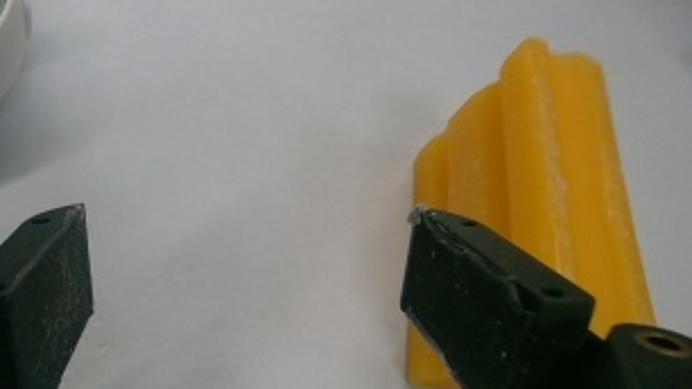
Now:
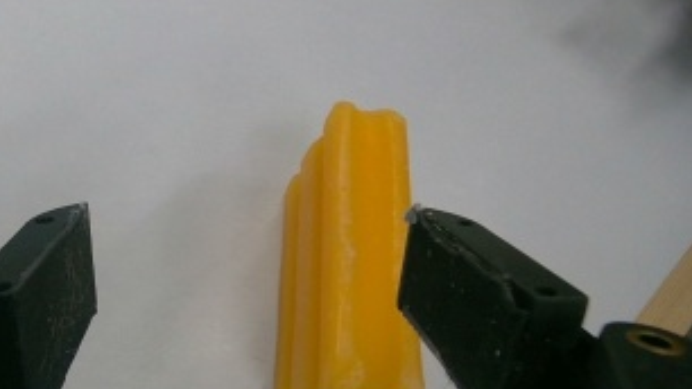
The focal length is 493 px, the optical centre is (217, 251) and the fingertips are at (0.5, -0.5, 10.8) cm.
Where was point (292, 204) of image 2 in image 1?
[434, 166]
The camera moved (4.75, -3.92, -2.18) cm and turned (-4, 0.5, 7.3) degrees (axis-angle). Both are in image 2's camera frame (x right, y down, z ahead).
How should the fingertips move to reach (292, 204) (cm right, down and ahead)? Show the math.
In image 1: (434, 166)
Lens distortion: small
Corrected for the turn = (434, 166) rotated by (4, -0.5, -7.3) degrees = (418, 103)
Disparity in x = 418 - 292 = 126 px
Pixels from centre = 418 - 217 = 201 px
Depth = (focal length * move right - pixels from centre * move ahead) / disparity = (493 * 4.75 - 201 * (-2.18)) / 126 = (2341.75 - (-438.18)) / 126 = 2779.93 / 126 = 22.1 cm
Right of the camera = (x - centre x) * depth / focal length = (292 - 217) * 22.1 / 493 = 3.4 cm
Down from the camera = (y - centre y) * depth / focal length = (204 - 251) * 22.1 / 493 = -2.1 cm
From the fingertips = (right, down, depth) - fingertips = (3.4, -2.1, 22.1) - (0.5, -0.5, 10.8) = (2.9, -1.6, 11.3) cm
Between the fingers? no
